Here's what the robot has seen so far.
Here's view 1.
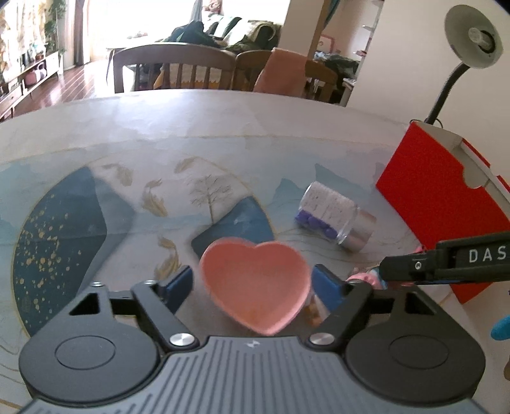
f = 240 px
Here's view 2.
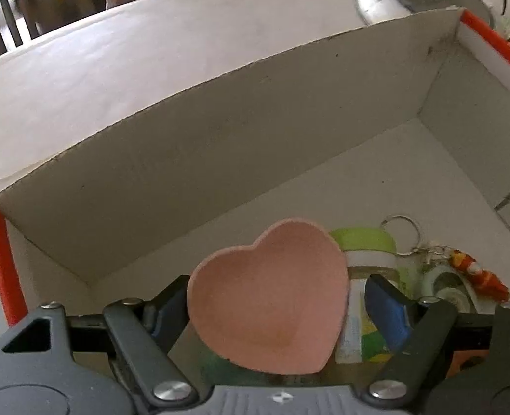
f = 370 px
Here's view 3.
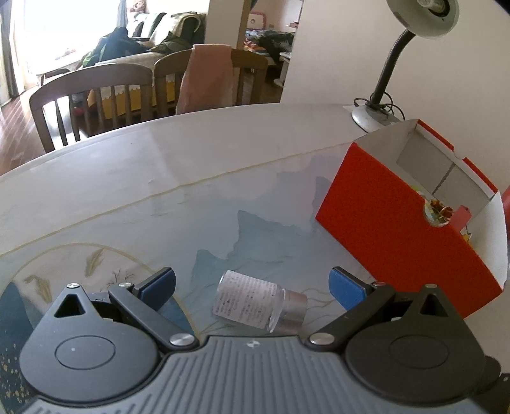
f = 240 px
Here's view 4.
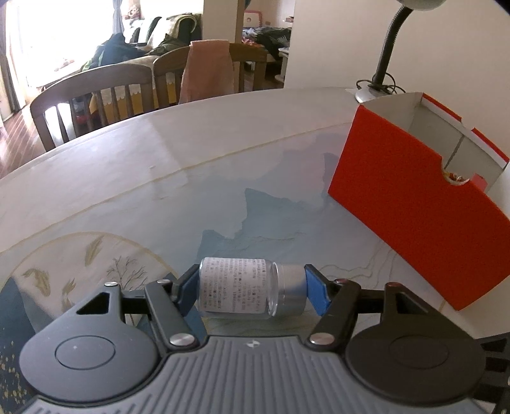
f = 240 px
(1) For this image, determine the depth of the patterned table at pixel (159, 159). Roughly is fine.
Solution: It's roughly 273 millimetres from the lens.
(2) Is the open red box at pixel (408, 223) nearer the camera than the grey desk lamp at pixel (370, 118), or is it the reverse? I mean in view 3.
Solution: That would be the open red box.
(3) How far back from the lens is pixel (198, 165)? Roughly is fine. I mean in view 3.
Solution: Close to 307 millimetres.
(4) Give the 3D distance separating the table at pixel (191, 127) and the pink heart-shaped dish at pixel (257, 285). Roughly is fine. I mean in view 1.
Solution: Straight line: 243 millimetres.
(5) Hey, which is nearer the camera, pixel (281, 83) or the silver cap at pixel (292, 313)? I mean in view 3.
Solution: The silver cap at pixel (292, 313) sits closer.
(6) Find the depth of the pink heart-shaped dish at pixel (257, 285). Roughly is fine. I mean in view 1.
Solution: Close to 142 millimetres.
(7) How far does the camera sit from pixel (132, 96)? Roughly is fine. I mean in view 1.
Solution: Maybe 352 millimetres.
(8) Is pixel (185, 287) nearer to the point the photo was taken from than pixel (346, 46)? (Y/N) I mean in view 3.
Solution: Y
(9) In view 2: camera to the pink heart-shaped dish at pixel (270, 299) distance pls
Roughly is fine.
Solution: The depth is 135 millimetres.
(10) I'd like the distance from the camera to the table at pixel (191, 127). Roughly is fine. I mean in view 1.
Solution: Its depth is about 303 millimetres.
